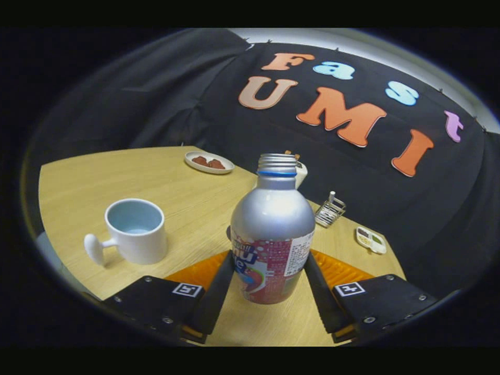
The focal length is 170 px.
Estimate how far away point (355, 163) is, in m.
0.68
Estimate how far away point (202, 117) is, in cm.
94.7
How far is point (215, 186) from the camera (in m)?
0.53
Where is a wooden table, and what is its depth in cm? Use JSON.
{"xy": [187, 198], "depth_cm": 39.7}
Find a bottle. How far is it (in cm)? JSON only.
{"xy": [272, 234], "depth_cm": 10.5}
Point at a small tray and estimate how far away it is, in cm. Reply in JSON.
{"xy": [371, 239], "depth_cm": 53.7}
